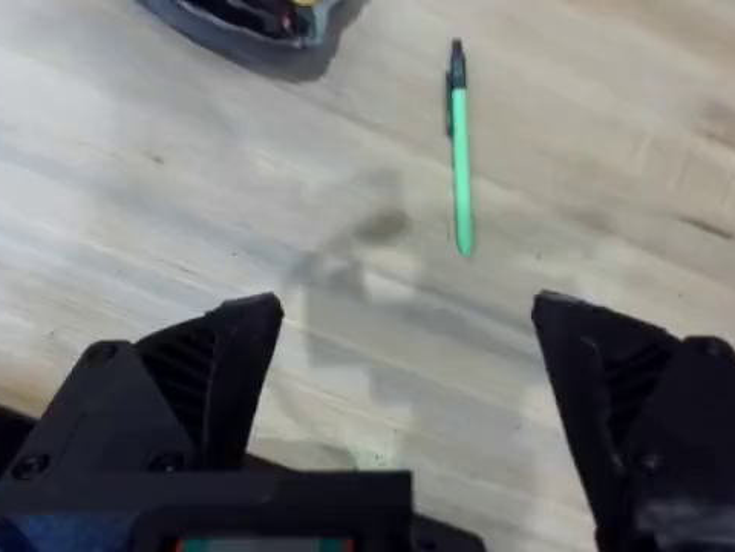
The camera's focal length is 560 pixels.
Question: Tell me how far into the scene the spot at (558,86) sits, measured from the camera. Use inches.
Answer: Roughly 14.9 in from the viewpoint.

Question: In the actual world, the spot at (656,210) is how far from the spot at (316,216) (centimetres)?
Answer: approx 24.1 cm

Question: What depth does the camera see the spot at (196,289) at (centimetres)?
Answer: It's roughly 39.3 cm from the lens.

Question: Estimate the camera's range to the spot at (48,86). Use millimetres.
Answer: Around 378 mm.

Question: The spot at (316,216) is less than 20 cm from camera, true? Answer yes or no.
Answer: No.

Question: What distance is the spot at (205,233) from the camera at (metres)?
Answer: The camera is 0.389 m from the spot at (205,233).

